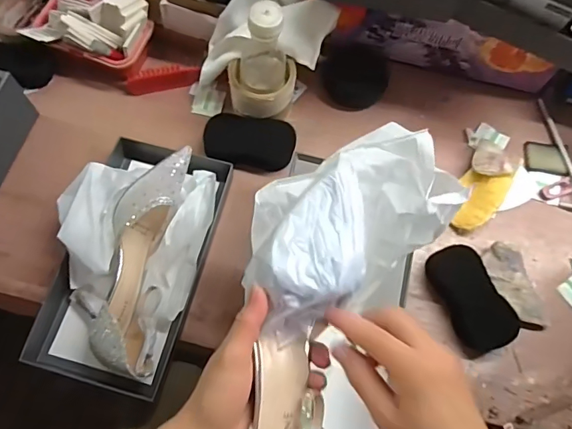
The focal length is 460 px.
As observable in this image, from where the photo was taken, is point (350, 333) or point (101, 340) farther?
point (101, 340)

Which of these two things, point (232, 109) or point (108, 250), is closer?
point (108, 250)

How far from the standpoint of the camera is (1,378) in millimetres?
1123

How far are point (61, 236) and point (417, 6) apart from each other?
515 mm

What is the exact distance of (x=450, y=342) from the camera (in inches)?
22.13

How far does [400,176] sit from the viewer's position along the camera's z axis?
45.0cm

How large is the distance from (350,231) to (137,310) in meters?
0.32

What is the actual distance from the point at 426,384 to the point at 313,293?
9.3 cm

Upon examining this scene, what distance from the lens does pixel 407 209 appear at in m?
0.40

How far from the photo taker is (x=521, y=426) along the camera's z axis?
542 millimetres

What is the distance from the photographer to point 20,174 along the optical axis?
623 mm

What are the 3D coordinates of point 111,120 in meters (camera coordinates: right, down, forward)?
(-0.278, -0.150, 0.709)

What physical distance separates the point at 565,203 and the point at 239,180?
44.2cm

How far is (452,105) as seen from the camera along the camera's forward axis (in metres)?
0.69

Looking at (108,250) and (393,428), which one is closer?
(393,428)

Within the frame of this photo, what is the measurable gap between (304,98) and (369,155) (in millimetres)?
248

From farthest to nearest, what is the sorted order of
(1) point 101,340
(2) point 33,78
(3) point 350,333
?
(2) point 33,78 → (1) point 101,340 → (3) point 350,333

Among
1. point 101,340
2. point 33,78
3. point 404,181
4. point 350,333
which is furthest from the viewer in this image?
point 33,78

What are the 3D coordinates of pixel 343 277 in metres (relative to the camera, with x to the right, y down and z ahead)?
(0.042, 0.046, 0.336)

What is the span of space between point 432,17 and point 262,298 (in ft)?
1.49

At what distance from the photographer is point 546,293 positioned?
0.60 meters

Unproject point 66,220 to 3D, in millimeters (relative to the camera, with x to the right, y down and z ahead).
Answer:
(-255, 7, 515)

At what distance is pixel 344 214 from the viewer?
353mm
